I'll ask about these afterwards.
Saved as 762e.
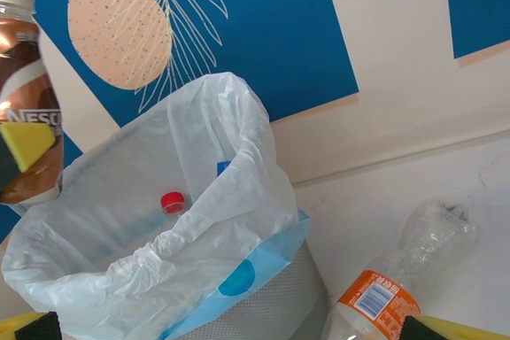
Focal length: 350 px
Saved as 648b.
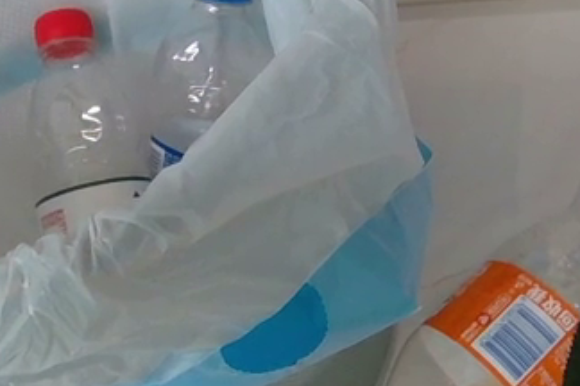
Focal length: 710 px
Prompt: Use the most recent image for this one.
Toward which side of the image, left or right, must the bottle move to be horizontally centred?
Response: right

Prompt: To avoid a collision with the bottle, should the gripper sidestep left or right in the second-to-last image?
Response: right

